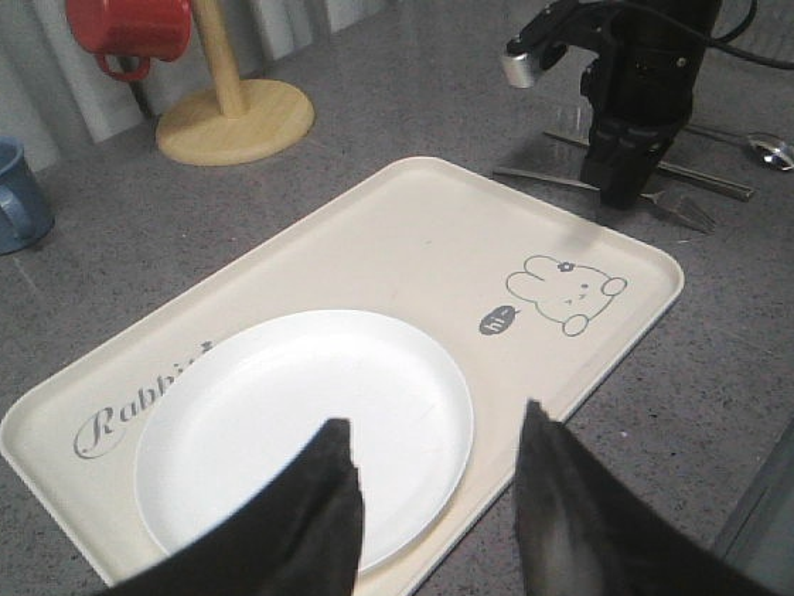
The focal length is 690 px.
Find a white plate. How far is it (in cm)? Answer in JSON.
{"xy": [239, 414], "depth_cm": 41.0}
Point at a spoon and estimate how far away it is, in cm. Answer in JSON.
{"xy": [774, 152], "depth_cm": 57.5}
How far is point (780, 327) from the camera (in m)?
0.441
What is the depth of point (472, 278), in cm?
49.0
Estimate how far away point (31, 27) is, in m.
0.604
